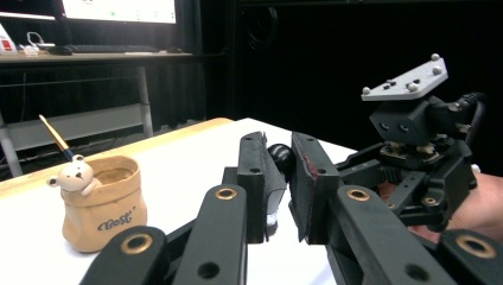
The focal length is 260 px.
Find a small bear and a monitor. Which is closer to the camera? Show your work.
Small bear: at (76, 179), depth ≈ 22.8 cm
Monitor: at (141, 11), depth ≈ 162.6 cm
Comparison: 22.8 < 162.6
Answer: small bear
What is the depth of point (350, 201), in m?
0.068
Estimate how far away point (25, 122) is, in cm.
139.2
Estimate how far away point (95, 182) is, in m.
0.249
